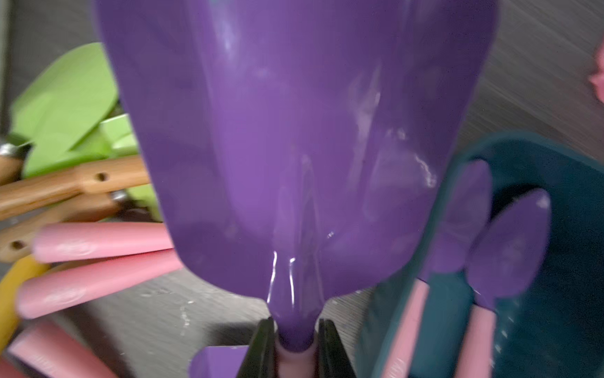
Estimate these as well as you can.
Q: Depth of the surface at (463, 155) from the viewer, in centimeters? A rough figure will do. Leave out the unit.
A: 16
Q: Depth of the surface at (298, 325) from the viewer, in centimeters? A rough figure will do. Leave out the unit.
A: 8
Q: Depth of the surface at (441, 316) from the viewer, in centimeters? A rough figure will do. Leave out the unit.
A: 22
Q: Depth of the surface at (80, 252) from the viewer, in centimeters? A rough figure will do. Leave out the unit.
A: 16
